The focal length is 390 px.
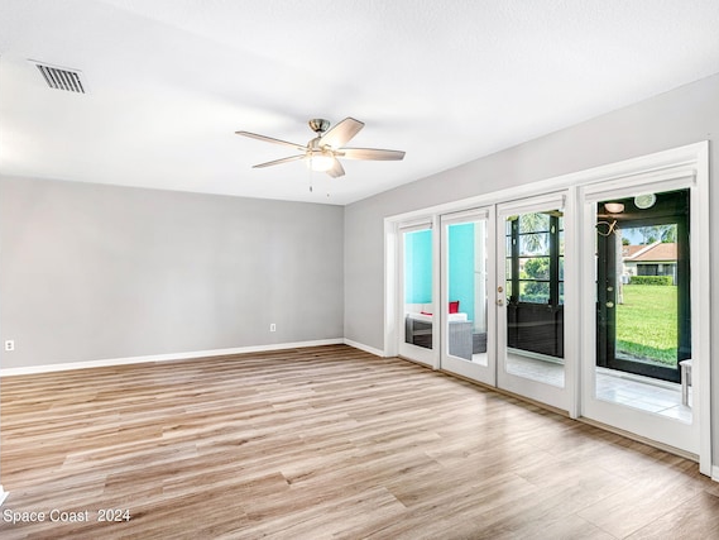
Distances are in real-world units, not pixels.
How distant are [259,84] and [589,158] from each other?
2.71 meters

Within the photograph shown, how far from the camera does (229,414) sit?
3676 mm

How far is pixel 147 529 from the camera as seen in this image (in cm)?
201

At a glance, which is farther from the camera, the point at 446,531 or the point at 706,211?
the point at 706,211

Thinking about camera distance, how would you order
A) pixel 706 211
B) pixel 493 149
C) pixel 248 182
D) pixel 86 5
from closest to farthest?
pixel 86 5, pixel 706 211, pixel 493 149, pixel 248 182

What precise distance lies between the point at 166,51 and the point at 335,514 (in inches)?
110

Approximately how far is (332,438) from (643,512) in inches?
79.8

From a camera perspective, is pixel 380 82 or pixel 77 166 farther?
pixel 77 166

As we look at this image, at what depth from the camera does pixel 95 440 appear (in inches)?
122

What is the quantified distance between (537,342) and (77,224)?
6.11 m

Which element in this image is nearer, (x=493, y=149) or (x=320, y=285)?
(x=493, y=149)

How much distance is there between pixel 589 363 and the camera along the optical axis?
137 inches

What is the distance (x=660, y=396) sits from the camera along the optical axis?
3100 mm

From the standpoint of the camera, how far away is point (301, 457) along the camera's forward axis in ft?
9.25

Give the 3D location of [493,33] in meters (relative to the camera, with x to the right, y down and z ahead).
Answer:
(0.72, -1.27, 2.12)

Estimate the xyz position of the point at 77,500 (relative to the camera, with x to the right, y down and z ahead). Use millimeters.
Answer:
(-1651, 1347, 2277)

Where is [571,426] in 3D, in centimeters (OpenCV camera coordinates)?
(181, 134, 335)

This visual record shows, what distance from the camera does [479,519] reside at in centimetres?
212

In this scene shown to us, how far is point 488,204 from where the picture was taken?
14.7 ft

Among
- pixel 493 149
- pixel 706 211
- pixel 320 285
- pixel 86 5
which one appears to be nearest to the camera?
pixel 86 5

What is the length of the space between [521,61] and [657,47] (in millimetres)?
730

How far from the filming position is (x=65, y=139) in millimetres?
3721

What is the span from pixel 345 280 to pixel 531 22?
5.63m
